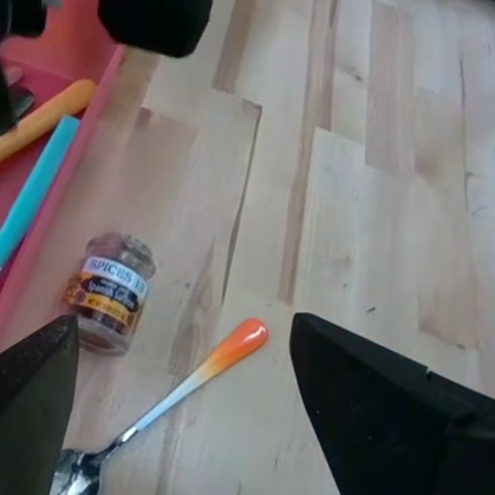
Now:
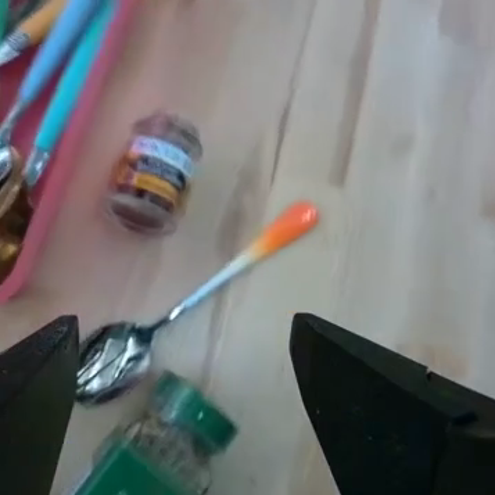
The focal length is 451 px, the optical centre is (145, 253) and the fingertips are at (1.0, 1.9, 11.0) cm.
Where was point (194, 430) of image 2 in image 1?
out of view
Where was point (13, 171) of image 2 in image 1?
out of view
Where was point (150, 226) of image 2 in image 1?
[102, 346]
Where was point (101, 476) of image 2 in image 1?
out of view
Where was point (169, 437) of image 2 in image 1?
out of view
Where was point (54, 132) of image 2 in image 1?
[7, 247]
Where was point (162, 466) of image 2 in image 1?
out of view
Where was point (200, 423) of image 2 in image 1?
out of view
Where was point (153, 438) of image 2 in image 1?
out of view
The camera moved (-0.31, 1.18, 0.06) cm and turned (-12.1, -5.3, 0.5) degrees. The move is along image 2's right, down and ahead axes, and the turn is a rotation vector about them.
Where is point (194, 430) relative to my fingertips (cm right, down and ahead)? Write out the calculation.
In image 1: out of view, so can't triangulate
Estimated depth ~ 18.9 cm
Right of the camera = (x - centre x) * depth / focal length = (194 - 145) * 18.9 / 451 = 2.1 cm
Down from the camera = (y - centre y) * depth / focal length = (430 - 253) * 18.9 / 451 = 7.4 cm
From the fingertips = (right, down, depth) - fingertips = (2.1, 7.4, 18.9) - (1.0, 1.9, 11.0) = (1.1, 5.5, 7.9) cm
If I closed now, would that point be between the fingertips? no
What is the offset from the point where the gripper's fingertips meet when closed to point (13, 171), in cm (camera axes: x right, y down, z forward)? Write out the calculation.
In image 1: out of view, so can't triangulate
Estimated depth ~ 23.4 cm
Right of the camera = (x - centre x) * depth / focal length = (13 - 145) * 23.4 / 451 = -6.8 cm
Down from the camera = (y - centre y) * depth / focal length = (171 - 253) * 23.4 / 451 = -4.3 cm
From the fingertips = (right, down, depth) - fingertips = (-6.8, -4.3, 23.4) - (1.0, 1.9, 11.0) = (-7.8, -6.2, 12.4) cm
If I closed now, would that point be between the fingertips? no
